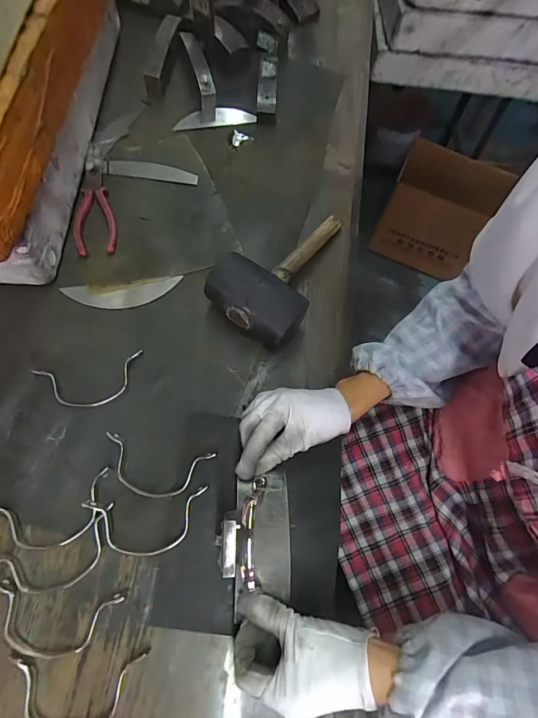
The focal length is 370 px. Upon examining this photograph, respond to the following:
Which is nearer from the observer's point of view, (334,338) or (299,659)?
(299,659)

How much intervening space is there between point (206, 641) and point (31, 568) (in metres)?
0.188

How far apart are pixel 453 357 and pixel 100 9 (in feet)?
2.199

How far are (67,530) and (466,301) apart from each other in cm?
48.6

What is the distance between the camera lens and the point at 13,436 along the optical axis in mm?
400

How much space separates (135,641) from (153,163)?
0.594m

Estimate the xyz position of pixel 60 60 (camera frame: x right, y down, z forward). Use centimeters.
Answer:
(-24.2, -34.7, 42.5)

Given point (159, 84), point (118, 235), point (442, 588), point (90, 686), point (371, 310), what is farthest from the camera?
point (371, 310)

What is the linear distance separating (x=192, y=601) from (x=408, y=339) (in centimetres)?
35.7

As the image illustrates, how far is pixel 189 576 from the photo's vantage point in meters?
0.370

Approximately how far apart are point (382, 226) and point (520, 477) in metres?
1.160

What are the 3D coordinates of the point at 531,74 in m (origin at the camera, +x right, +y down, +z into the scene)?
(0.707, -0.765, 0.985)

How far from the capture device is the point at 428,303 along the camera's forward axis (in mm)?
431

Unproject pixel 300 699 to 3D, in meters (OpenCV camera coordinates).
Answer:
(0.025, 0.267, 0.287)

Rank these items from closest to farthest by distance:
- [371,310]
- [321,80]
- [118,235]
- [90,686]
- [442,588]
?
[90,686], [442,588], [118,235], [321,80], [371,310]

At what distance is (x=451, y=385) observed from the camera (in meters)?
0.442

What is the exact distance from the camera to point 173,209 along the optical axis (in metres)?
0.522

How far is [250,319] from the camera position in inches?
16.78

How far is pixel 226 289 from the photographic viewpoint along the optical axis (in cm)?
42.9

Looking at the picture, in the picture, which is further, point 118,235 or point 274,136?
point 274,136

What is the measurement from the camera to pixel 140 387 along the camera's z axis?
0.431 metres

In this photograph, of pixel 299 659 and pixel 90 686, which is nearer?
pixel 299 659

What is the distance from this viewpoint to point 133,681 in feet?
1.105
